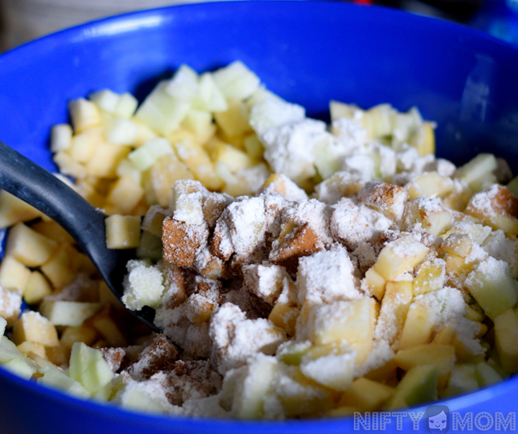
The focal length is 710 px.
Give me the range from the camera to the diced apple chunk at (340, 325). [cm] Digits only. 15.9
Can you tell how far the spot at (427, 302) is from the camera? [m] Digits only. 0.174
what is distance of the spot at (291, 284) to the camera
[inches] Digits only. 7.1
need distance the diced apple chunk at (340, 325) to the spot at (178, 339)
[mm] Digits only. 59
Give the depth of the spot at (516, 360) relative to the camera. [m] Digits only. 0.166
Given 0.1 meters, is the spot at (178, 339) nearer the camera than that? No
